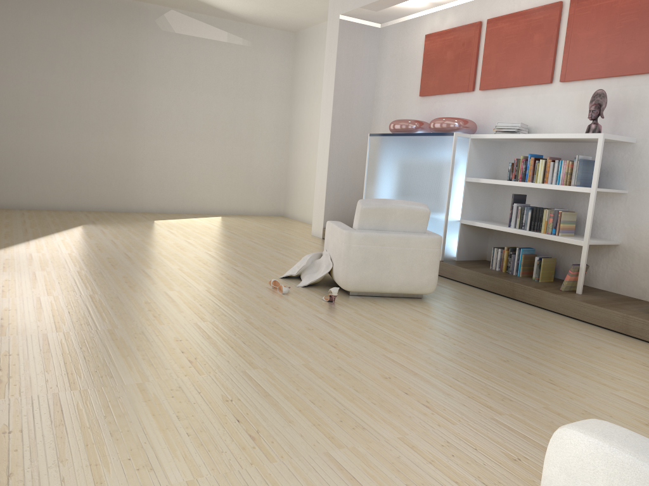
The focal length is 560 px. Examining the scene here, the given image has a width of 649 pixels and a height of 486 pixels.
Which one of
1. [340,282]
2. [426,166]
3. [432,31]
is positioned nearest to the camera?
[340,282]

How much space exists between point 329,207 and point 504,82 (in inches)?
125

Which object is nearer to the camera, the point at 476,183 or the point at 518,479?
the point at 518,479

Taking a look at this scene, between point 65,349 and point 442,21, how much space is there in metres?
6.07

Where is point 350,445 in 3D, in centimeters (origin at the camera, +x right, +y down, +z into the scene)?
(10, 82, 228)

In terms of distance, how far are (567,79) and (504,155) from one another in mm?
1053

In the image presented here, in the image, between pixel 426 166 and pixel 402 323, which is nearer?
pixel 402 323

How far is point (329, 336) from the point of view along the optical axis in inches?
145

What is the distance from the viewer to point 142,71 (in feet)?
31.8

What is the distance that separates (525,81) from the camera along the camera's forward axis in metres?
5.97

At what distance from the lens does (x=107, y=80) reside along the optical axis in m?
9.44

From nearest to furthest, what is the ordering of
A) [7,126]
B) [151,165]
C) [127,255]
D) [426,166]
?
[127,255]
[426,166]
[7,126]
[151,165]

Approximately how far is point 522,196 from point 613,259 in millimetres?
1053

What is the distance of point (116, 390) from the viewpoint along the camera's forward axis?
8.58ft

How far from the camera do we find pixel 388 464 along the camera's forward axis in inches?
84.7

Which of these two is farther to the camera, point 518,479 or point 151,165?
point 151,165

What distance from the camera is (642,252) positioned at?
4903 mm

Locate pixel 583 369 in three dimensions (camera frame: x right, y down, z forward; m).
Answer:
(1.58, 0.78, 3.43)

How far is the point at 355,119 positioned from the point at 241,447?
6.80 metres

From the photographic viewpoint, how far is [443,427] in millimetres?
2505

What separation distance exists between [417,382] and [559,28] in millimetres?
4331

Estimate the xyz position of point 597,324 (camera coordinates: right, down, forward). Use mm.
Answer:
(2188, 652, 4497)

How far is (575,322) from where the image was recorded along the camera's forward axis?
4.59m
